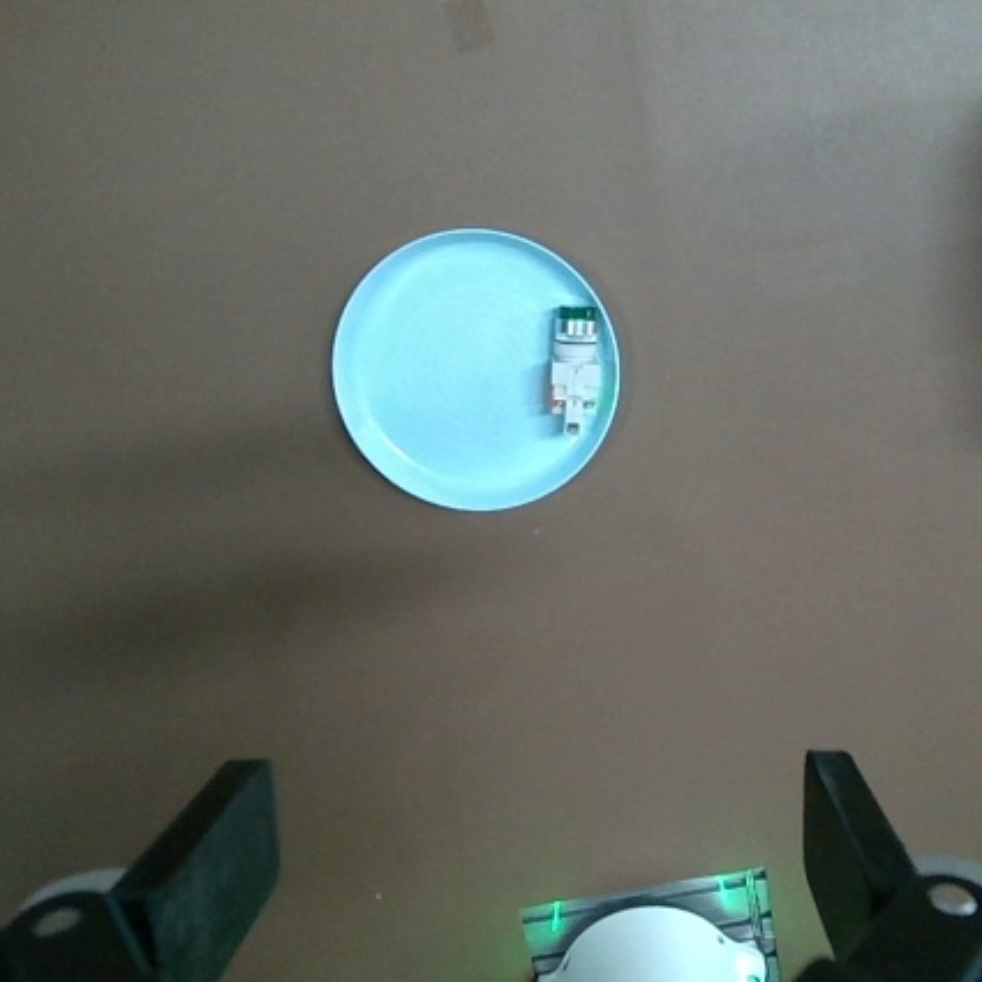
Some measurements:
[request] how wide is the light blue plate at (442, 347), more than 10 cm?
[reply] Yes.
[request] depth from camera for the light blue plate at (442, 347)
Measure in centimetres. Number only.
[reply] 58.5
